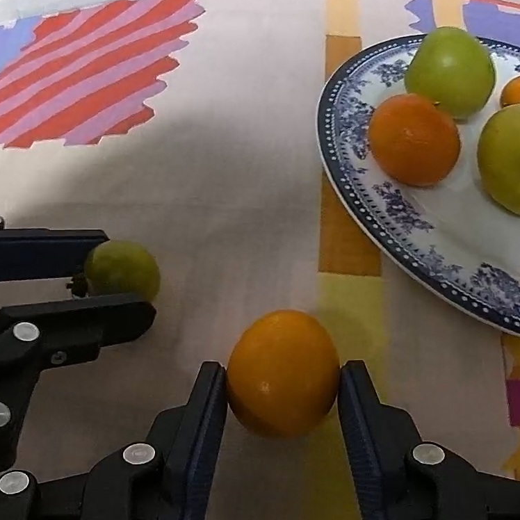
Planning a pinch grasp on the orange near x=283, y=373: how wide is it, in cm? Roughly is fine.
roughly 3 cm
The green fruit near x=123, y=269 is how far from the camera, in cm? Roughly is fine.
roughly 13 cm
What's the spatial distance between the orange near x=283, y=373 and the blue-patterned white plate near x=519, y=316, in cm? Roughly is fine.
roughly 9 cm
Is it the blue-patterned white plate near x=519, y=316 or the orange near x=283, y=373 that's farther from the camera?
the blue-patterned white plate
